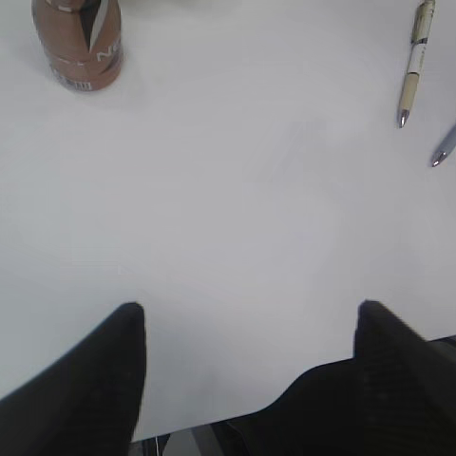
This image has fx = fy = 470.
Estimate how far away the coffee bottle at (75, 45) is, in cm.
31.1
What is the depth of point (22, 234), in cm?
34.9
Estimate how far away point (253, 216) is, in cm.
39.6
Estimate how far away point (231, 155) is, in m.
0.400
